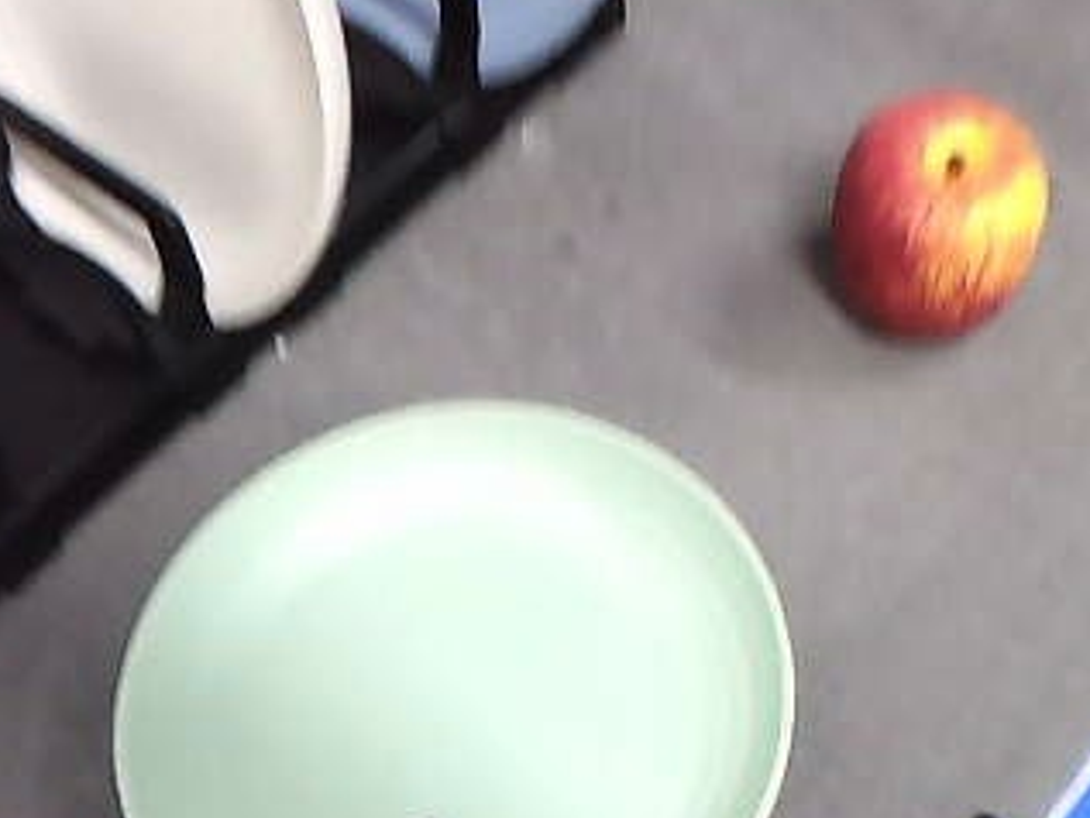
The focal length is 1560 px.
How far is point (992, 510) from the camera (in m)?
0.519
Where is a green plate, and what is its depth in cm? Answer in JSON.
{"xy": [493, 623], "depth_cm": 49.5}
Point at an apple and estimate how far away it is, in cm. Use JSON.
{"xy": [943, 177], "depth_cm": 50.4}
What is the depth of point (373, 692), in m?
0.485
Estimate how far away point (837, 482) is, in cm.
52.4
